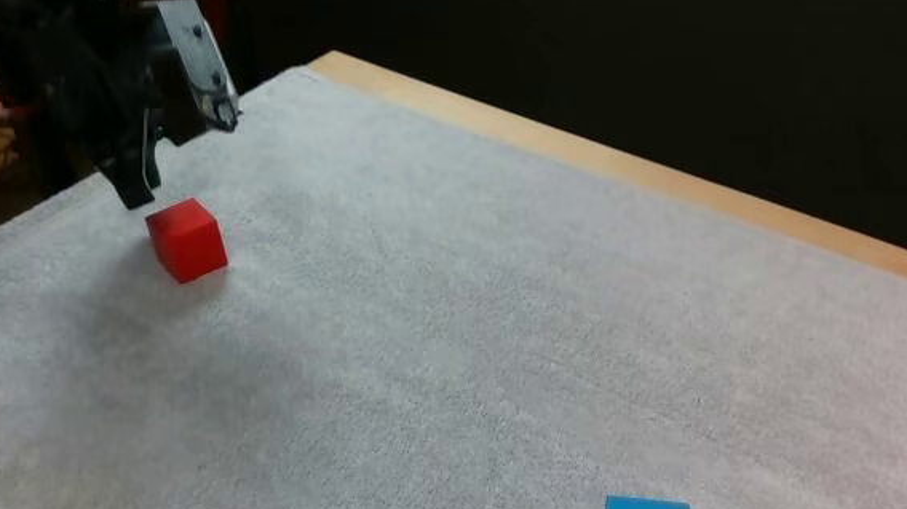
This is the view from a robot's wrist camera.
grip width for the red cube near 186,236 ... 46 mm
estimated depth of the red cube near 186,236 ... 676 mm
